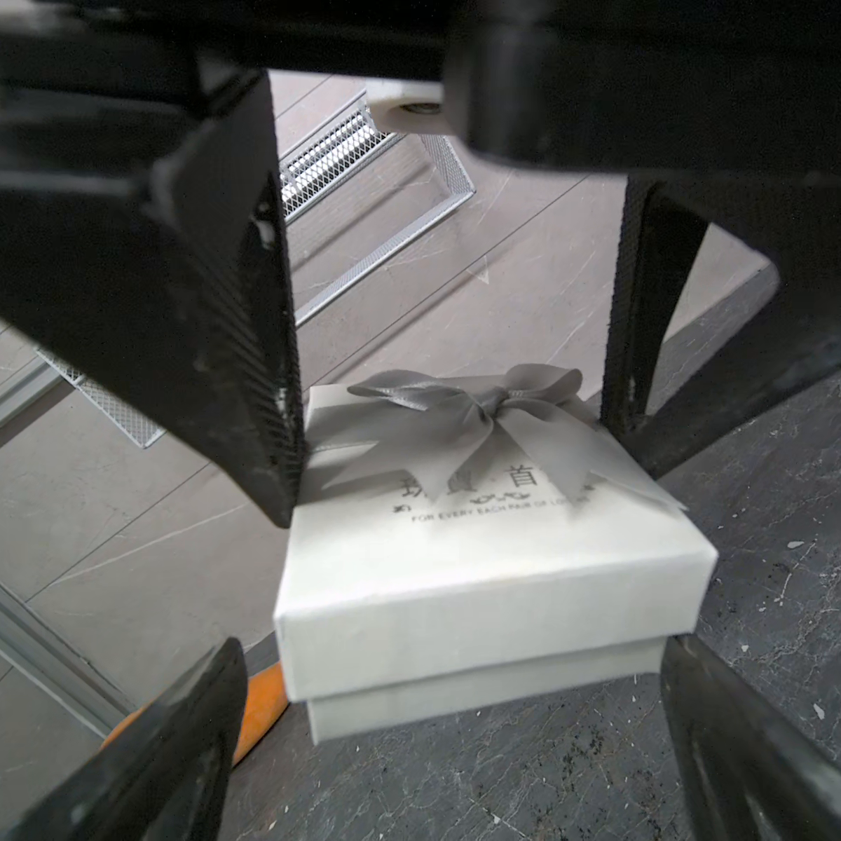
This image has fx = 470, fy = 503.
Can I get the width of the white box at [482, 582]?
Roughly 2.9 inches.

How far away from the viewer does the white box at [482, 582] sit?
Roughly 3.0 inches.

